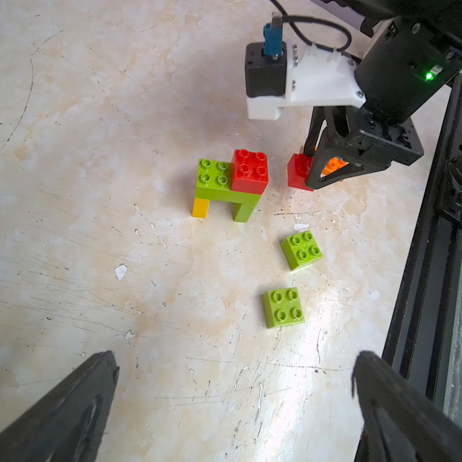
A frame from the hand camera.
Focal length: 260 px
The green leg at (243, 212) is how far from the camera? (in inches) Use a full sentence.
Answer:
The z-distance from the camera to the green leg at (243, 212) is 11 inches.
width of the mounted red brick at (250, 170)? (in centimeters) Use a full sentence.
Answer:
For the mounted red brick at (250, 170), the width is 3 centimeters.
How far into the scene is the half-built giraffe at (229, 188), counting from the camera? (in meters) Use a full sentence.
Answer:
The distance from the camera to the half-built giraffe at (229, 188) is 0.25 meters.
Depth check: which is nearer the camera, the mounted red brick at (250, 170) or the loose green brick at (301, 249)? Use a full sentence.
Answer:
The mounted red brick at (250, 170) and the loose green brick at (301, 249) differ in depth, and the closer of them is the mounted red brick.
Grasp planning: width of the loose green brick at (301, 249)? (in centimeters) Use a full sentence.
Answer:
In reality, the loose green brick at (301, 249) is 4 centimeters wide.
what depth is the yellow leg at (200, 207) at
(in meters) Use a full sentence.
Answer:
Along the camera's viewing axis, the yellow leg at (200, 207) is 0.27 meters out.
